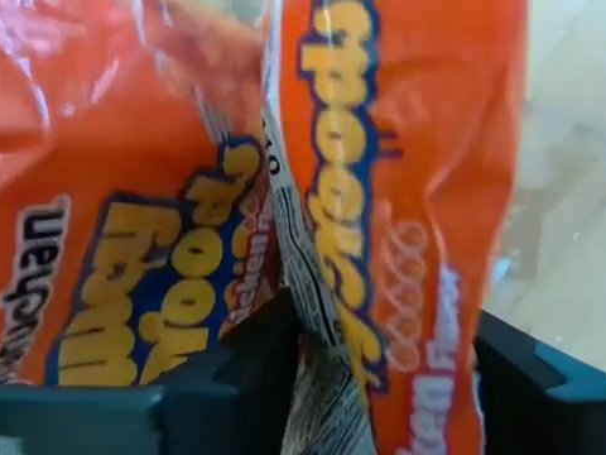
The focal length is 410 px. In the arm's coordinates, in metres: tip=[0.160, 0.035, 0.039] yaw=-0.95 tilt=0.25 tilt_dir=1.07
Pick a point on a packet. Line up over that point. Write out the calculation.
Packet: pixel (109, 267)
Going straight down, the gripper lands at: (362, 303)
Gap right in the picture: about -0.046 m
Gap up in the picture: about 0.017 m
Picture right, in the arm's axes = (cos(yaw), sin(yaw)) = (cos(-0.95), sin(-0.95)) = (0.582, -0.813)
Picture up, in the arm's axes = (-sin(yaw), cos(yaw)) = (0.813, 0.582)
Move = gap right * picture right + gap up * picture up = -0.046 * (0.582, -0.813) + 0.017 * (0.813, 0.582) = (-0.013, 0.047) m
New position = tip + move = (0.160, 0.035) + (-0.013, 0.047) = (0.147, 0.082) m
Distance to move = sqrt((-0.013)^2 + 0.047^2) = 0.049 m
Lined up before the move (within 0.02 m)? 0.049 >= 0.02, so no
